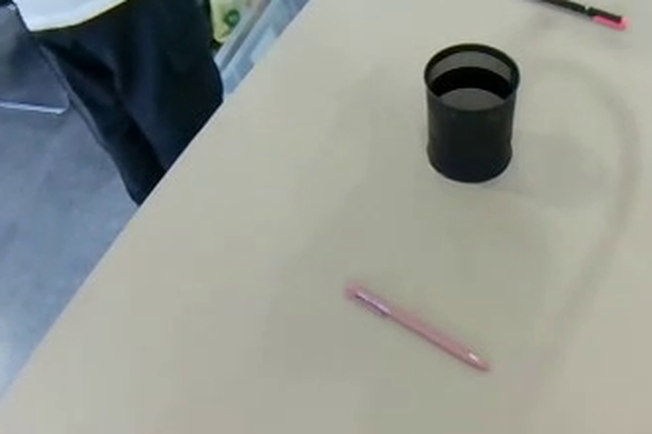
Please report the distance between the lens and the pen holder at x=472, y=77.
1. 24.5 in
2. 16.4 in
1
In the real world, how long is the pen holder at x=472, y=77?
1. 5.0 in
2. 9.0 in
1
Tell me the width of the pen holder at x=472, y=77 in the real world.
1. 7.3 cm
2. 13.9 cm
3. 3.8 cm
1
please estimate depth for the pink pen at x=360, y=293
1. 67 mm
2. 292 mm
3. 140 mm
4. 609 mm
4
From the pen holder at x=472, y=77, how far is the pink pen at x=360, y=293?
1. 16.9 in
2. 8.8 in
2
